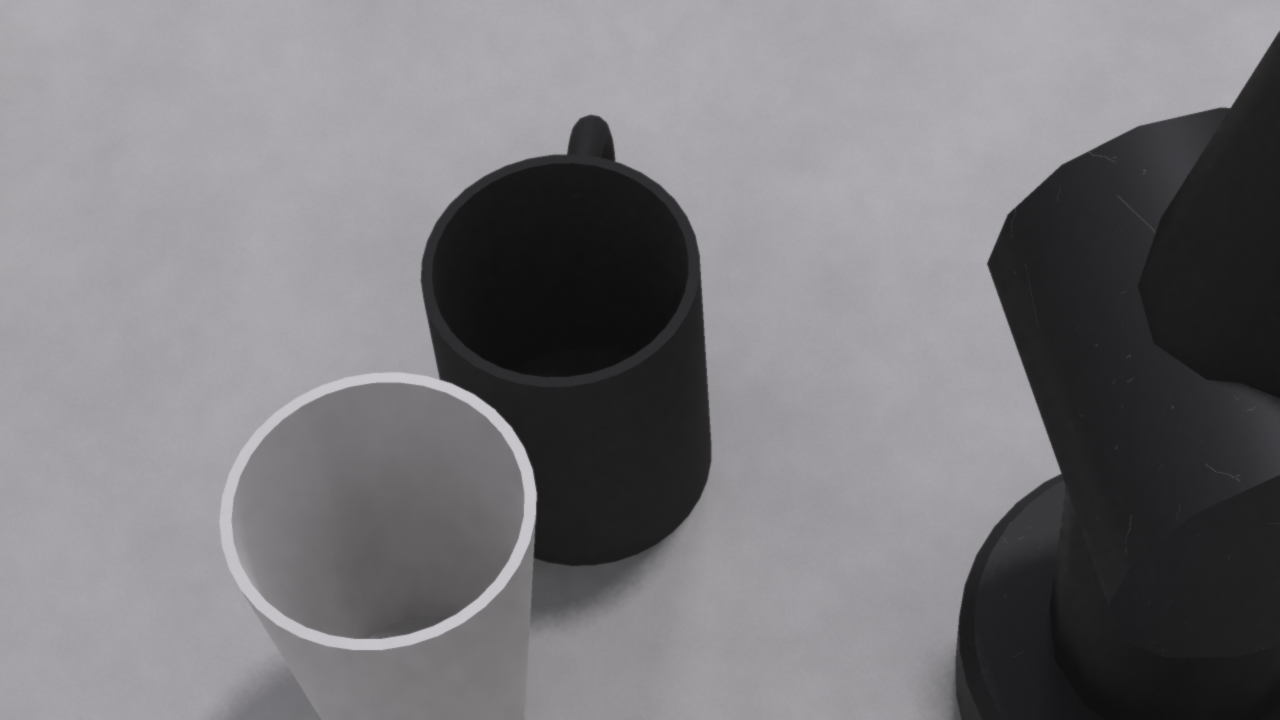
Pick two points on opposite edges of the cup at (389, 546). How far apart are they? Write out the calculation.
Physical size ~ 7.8 cm
Opposite edges: (222, 546), (533, 546)
Apparent size = 533 - 222 = 311 px
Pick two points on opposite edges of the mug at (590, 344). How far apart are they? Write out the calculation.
Physical size ~ 6.5 cm
Opposite edges: (484, 401), (701, 287)
Apparent size = sqrt((701 - 484)**2 + (401 - 287)**2) = 245 px
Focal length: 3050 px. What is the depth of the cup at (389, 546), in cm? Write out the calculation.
Depth = focal length * physical size / apparent size = 3050 * 7.8 / 311 = 76.5 cm
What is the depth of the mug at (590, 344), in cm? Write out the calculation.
Depth = focal length * physical size / apparent size = 3050 * 6.5 / 245 = 80.9 cm
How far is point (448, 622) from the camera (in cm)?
74.5
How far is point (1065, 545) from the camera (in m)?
0.78
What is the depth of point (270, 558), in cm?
79.6
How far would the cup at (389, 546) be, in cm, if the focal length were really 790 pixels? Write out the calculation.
Depth = focal length * physical size / apparent size = 790 * 7.8 / 311 = 19.8 cm
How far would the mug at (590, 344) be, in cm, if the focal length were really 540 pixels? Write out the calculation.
Depth = focal length * physical size / apparent size = 540 * 6.5 / 245 = 14.3 cm
